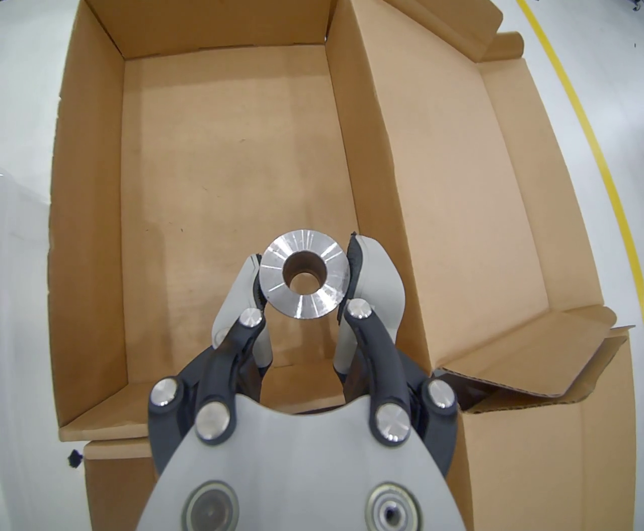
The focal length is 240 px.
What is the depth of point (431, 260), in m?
0.153
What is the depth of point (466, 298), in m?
0.162
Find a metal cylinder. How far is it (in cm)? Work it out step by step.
Location: (314, 253)
Opposite edges: (293, 317), (315, 231)
Size in pixels = √((315 - 293)² + (317 - 231)²) = 89 px
Actual size ≈ 4.0 cm
Depth = focal length × actual size / size in pixels = 240 × 4.0 / 89 = 10.8 cm
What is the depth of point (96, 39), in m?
0.177
